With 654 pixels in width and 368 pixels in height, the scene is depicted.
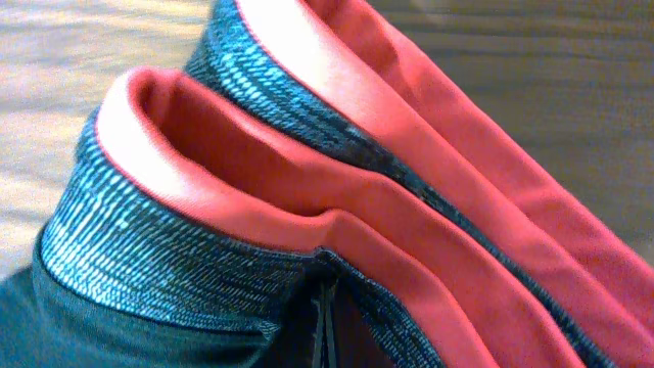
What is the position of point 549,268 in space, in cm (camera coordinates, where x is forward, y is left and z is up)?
(10.1, -6.9, -2.6)

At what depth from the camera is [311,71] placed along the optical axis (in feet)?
0.290

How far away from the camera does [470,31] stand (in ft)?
0.324

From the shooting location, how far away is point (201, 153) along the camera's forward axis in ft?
0.293

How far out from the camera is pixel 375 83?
0.093 meters

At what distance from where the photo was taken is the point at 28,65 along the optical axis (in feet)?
0.344

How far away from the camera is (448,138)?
0.101 m

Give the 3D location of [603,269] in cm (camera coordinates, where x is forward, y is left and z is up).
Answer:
(10.1, -8.6, -2.7)

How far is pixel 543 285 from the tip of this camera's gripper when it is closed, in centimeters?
6.9

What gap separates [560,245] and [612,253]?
15 millimetres

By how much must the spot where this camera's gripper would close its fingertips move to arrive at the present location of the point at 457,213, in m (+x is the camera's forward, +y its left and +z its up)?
(0.006, -0.041, 0.026)

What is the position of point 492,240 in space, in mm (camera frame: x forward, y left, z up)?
(101, -52, -18)

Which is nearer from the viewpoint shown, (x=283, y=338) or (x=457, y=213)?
(x=283, y=338)

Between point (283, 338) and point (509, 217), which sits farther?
point (509, 217)

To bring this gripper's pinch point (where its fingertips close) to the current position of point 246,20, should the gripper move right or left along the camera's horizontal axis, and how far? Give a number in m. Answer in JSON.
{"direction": "left", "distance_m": 0.020}

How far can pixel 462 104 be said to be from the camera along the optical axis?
0.323ft

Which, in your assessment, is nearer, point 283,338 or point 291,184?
point 283,338

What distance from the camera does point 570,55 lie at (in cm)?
9.9

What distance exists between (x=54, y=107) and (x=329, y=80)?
9.0 centimetres

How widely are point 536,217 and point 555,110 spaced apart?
0.109 feet

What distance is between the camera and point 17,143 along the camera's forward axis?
10.8cm

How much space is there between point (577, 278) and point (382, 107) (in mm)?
80

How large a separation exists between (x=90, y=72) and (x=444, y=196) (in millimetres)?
117
